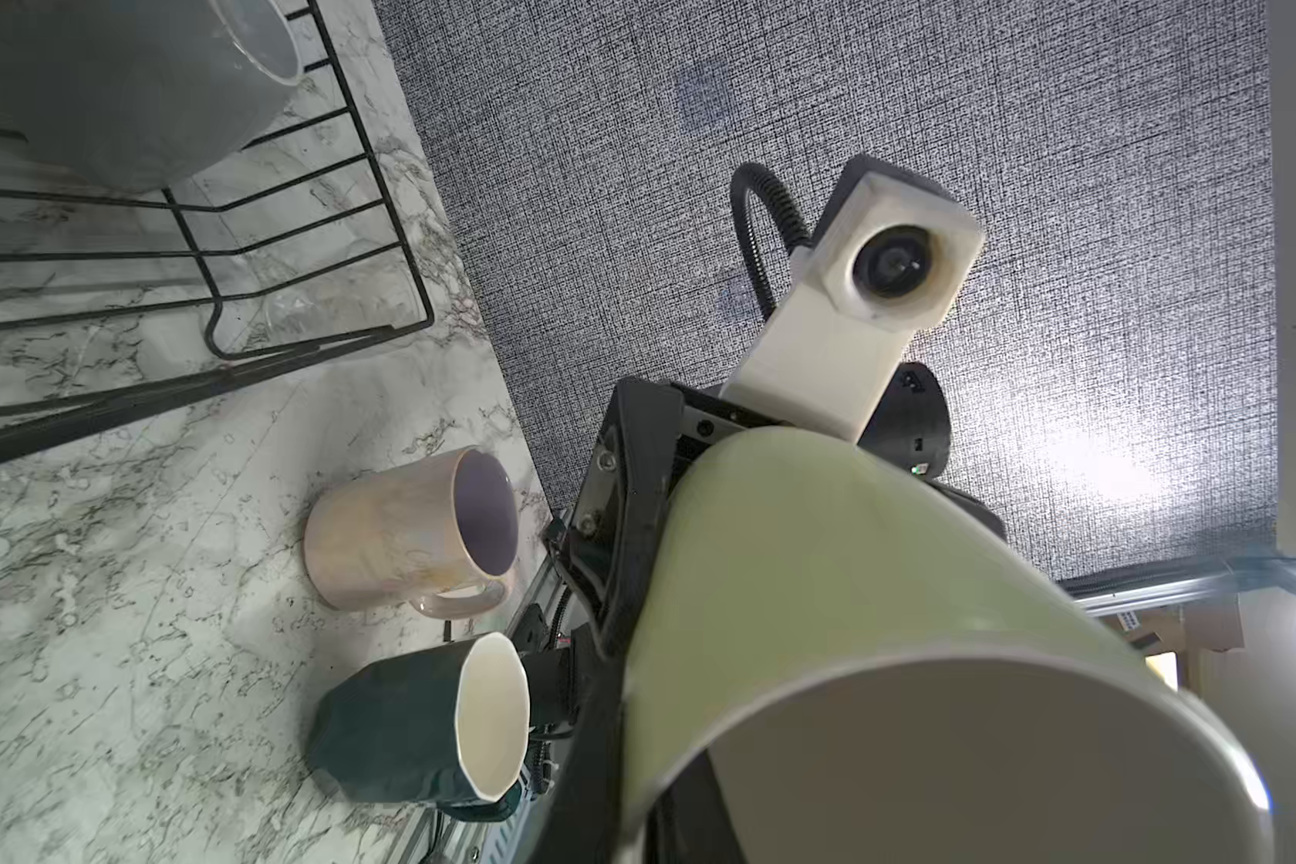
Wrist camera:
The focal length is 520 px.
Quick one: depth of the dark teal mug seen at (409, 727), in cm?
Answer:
Around 28.1 cm.
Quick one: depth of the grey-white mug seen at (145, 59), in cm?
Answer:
Around 22.0 cm.
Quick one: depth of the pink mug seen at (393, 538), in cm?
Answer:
Around 31.7 cm.
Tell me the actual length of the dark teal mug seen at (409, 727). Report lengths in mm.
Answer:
Around 129 mm.
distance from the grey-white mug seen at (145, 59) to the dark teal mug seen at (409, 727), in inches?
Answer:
Around 12.5 in.
